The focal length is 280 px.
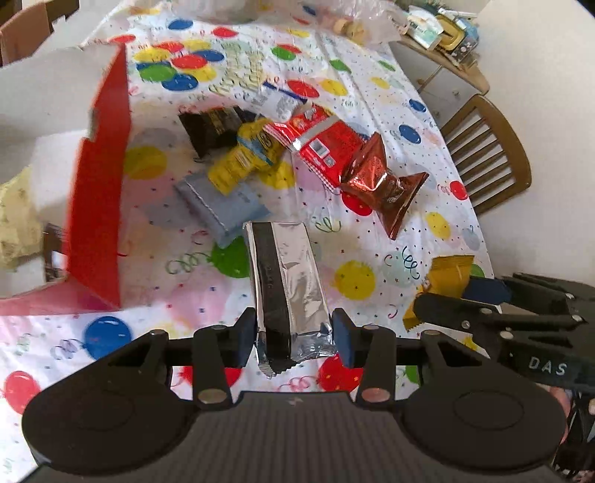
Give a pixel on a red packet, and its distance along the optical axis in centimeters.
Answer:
[324,146], 27.5 centimeters

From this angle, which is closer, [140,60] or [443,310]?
[443,310]

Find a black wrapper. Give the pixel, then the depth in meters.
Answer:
(212, 126), 0.235 meters

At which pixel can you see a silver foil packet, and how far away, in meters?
[288,282], 0.147 meters

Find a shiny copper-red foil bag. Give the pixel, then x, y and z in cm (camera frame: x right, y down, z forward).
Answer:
(383, 185), at (8.8, -6.1, 26.4)

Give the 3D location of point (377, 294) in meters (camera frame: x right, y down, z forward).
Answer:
(0.083, 0.047, 0.269)

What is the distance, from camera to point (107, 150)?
0.525 ft

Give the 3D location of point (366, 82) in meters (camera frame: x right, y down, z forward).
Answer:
(0.131, -0.300, 0.431)

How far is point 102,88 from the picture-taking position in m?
0.131

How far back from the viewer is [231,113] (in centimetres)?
25.6

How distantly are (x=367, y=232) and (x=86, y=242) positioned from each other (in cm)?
25.7

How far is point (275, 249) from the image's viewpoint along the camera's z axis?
0.162 metres

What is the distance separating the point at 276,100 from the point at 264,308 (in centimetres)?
26.1

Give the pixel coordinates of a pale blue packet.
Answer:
[223, 202]

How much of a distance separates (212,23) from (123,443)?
542 mm

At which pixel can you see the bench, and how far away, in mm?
[178,297], 203 mm

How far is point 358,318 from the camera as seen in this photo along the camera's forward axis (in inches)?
9.88

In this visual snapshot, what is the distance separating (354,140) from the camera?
296 millimetres

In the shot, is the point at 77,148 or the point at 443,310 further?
the point at 77,148

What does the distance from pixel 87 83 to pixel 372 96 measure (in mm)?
423

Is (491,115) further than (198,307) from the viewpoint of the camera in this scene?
Yes

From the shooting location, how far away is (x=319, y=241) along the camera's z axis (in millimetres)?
266

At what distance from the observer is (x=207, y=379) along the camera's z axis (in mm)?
65
